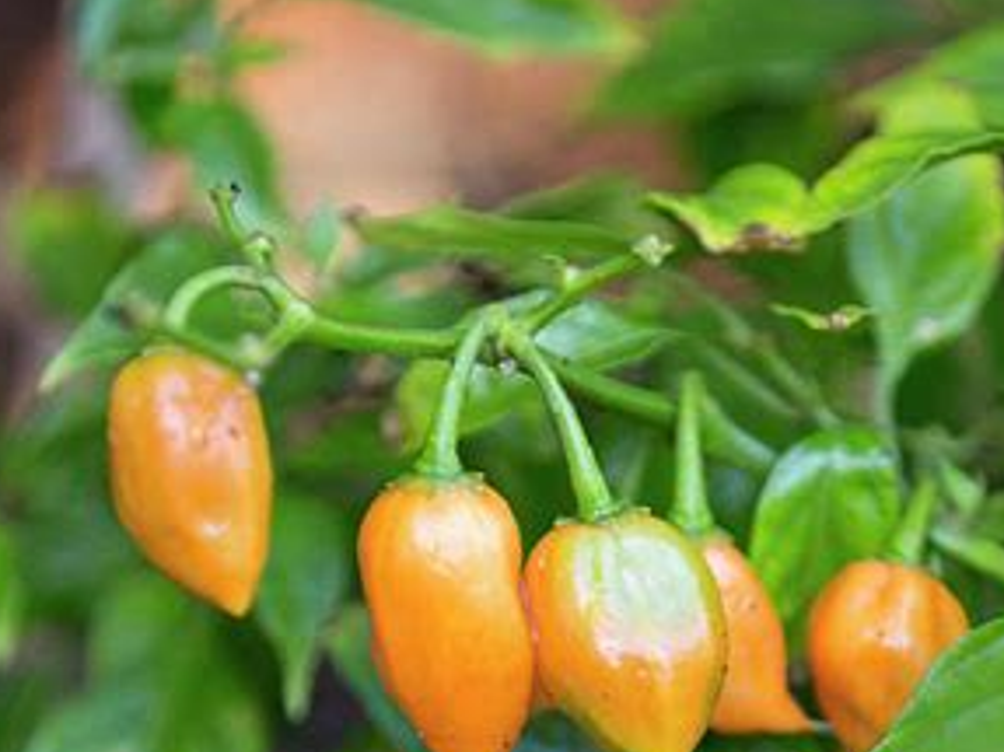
How far is the pepper stem at <564, 424> from the orange pepper at <449, 620> (metres)?
0.028 m
How far does the spot at <900, 519> sit from the spot at <519, 599> (metres)?
0.070 m
How far into the scene is the pepper stem at <564, 424>, counting from the camera (metres)?
0.532 m
